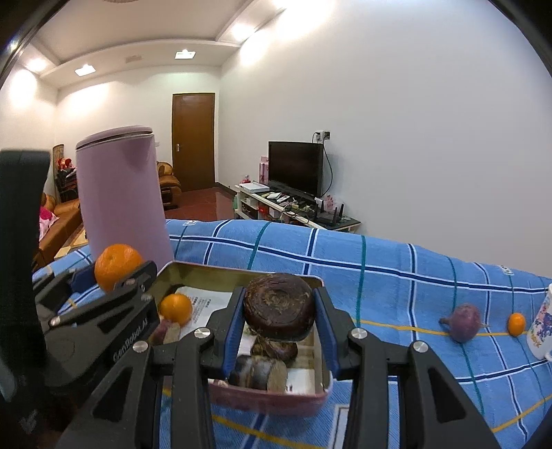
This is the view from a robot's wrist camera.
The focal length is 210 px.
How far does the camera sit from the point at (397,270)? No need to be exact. 0.3 metres
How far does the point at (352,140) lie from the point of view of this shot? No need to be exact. 1.4 metres
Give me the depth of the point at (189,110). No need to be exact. 3.4 metres
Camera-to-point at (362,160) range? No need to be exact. 1.4 metres
